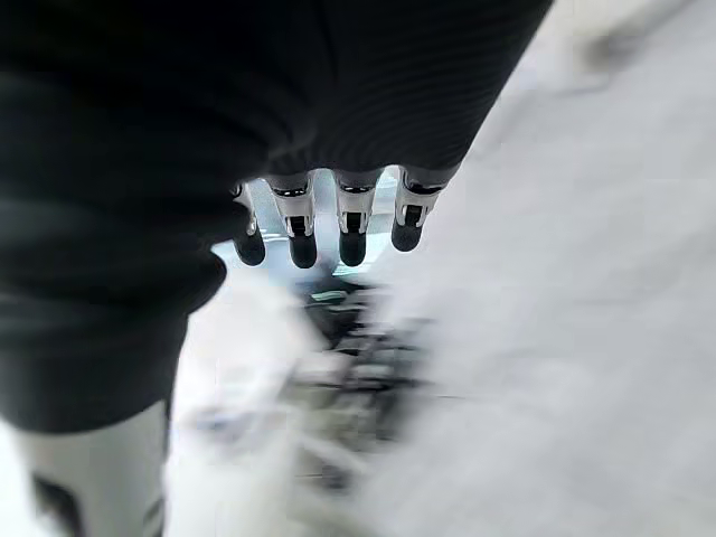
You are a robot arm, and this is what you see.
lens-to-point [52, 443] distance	2.1 in.
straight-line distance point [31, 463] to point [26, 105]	2.0 in.
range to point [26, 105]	1.4 in.
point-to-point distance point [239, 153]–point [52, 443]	2.1 in.
